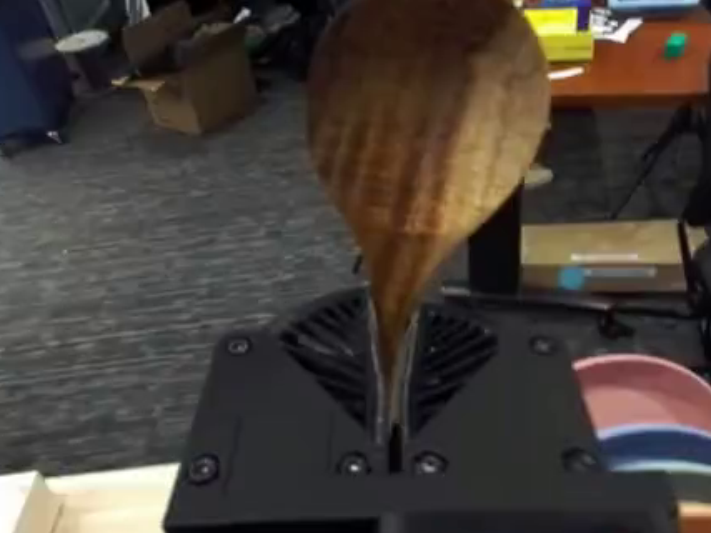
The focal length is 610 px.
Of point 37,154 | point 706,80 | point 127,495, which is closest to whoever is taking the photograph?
point 127,495

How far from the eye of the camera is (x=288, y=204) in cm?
259.1

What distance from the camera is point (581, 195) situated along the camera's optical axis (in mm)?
2547

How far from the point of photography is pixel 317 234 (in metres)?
2.412

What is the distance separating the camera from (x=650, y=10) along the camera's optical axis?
1.662 metres

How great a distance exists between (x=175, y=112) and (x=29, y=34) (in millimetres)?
856

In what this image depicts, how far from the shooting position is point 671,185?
8.281ft

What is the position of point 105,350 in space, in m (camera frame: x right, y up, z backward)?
(-0.810, -0.273, -2.032)

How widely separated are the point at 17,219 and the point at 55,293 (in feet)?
2.159

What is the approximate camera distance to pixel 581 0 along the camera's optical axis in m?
1.542

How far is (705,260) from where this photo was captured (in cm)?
140.9

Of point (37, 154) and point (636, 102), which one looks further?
point (37, 154)

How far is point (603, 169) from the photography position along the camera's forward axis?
2.673 meters

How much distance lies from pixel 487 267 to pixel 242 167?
1366mm

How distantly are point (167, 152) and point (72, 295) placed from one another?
1.042 meters

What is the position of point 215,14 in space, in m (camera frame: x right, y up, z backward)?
(-0.753, 1.364, -3.285)

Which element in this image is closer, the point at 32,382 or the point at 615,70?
the point at 615,70
